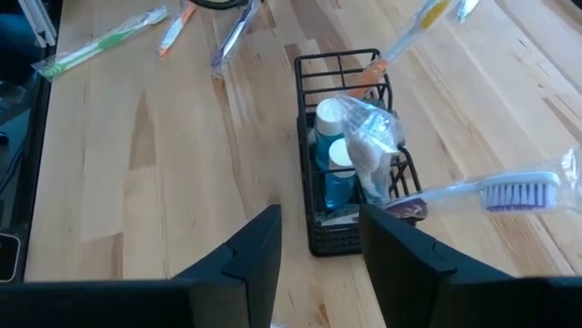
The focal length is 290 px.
Across, is the white cap at pixel (x=328, y=124) bigger than 30 mm?
Answer:
No
Figure out the length of the white cap at pixel (x=328, y=124). Give it in millimeters. Number only.
Answer:
28
